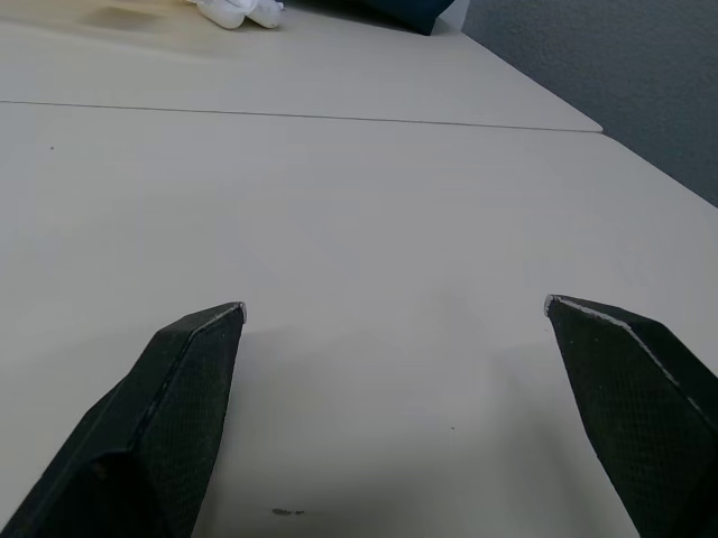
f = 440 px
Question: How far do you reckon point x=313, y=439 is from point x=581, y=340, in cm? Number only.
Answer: 6.3

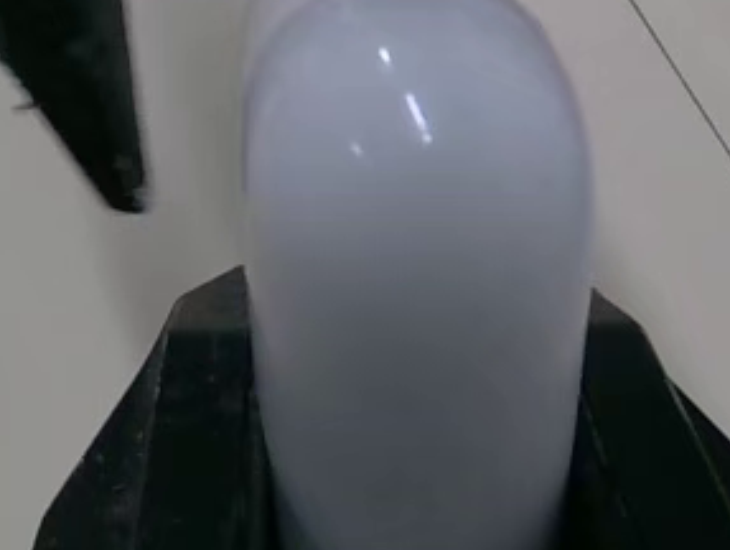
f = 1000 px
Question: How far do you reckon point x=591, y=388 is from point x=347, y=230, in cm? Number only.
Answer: 2.3

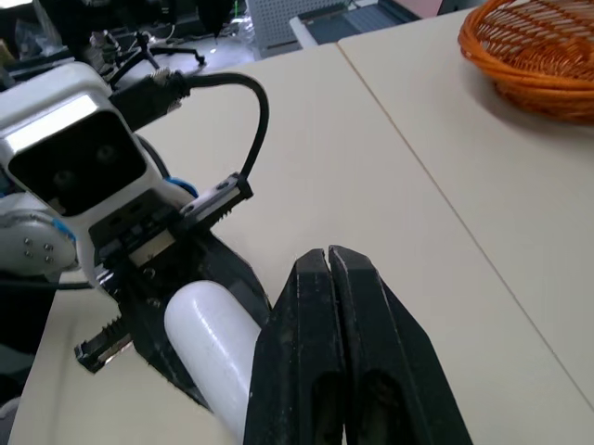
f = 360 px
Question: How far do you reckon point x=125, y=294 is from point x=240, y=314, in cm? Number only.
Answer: 7.8

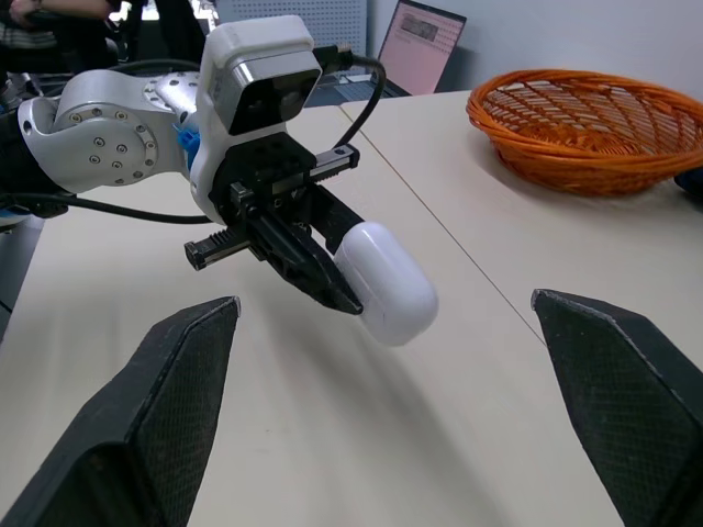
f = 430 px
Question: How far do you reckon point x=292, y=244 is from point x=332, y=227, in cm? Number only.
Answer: 3.7

